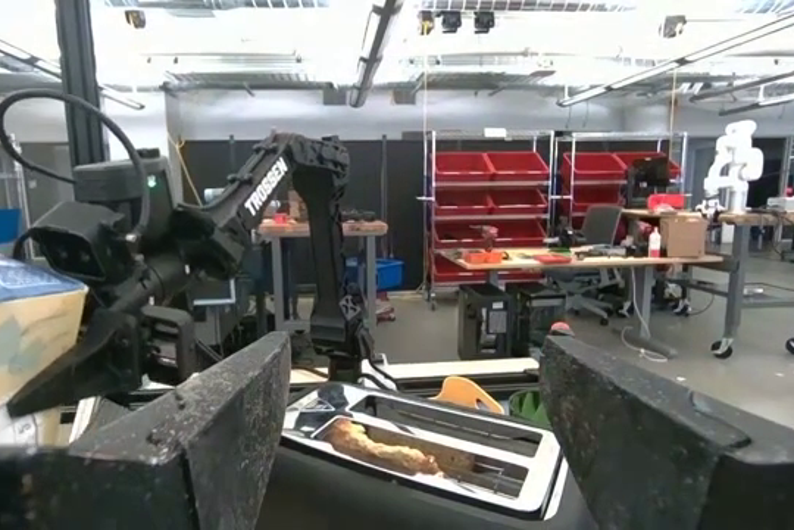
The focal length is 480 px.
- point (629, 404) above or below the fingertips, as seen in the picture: below
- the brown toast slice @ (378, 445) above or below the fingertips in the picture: below
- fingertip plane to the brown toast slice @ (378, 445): 13.4 cm
